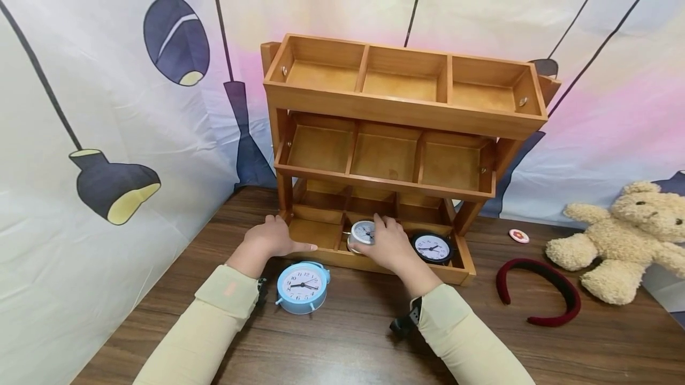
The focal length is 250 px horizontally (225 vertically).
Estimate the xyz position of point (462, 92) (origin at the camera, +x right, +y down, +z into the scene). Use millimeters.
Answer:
(189, -186, 426)

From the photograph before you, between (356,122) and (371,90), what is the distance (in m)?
0.081

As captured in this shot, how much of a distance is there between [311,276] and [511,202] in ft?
1.819

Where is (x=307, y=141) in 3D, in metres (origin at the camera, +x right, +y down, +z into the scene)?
(-0.089, -0.113, 0.513)

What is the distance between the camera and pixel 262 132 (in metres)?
0.576

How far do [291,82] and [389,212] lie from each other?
16.88 inches

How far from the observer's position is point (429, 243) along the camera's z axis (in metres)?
0.550

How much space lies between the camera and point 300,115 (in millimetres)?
497

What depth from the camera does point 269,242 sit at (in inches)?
15.83

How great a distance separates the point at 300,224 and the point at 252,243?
0.219m

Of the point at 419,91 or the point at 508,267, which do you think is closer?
the point at 419,91

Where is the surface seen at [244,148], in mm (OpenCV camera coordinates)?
(-247, -113, 588)

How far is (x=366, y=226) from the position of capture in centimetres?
55.9

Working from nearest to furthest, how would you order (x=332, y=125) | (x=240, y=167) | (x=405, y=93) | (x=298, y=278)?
(x=405, y=93)
(x=298, y=278)
(x=332, y=125)
(x=240, y=167)

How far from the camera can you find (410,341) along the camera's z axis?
0.412m

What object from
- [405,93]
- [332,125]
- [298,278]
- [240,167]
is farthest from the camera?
[240,167]

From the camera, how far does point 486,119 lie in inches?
14.09

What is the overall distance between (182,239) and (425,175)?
0.514 metres

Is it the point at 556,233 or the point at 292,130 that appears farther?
the point at 556,233

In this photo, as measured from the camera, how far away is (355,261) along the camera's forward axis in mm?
499

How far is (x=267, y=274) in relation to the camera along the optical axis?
48.4 cm

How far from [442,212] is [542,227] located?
0.296 metres
